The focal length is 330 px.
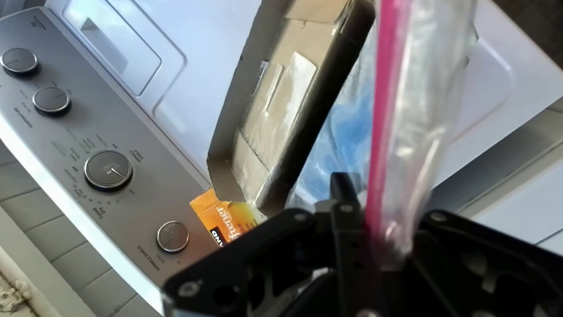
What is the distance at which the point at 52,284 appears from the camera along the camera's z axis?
24.10 inches

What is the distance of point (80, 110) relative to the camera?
1.854 ft

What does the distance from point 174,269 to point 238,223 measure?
0.150m

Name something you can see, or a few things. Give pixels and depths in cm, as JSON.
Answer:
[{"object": "bag", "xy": [412, 109], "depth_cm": 10.8}]

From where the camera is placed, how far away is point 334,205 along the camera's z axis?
0.129m

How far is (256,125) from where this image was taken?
37.0cm

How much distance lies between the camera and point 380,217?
0.373 ft

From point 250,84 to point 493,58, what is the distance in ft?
1.024

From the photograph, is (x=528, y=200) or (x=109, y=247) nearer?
(x=528, y=200)

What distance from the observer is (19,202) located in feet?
2.313

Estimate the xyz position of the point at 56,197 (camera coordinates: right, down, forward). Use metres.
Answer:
(-0.356, 0.061, 0.523)

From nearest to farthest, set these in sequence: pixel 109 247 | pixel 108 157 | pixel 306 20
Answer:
pixel 306 20
pixel 109 247
pixel 108 157

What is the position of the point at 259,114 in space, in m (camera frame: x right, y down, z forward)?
(-0.025, -0.049, 0.368)

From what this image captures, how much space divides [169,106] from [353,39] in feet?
1.367

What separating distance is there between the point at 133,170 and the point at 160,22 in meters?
0.257

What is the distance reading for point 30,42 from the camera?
1.897 feet

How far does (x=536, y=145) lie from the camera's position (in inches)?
19.12

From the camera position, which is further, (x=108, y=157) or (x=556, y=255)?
(x=108, y=157)
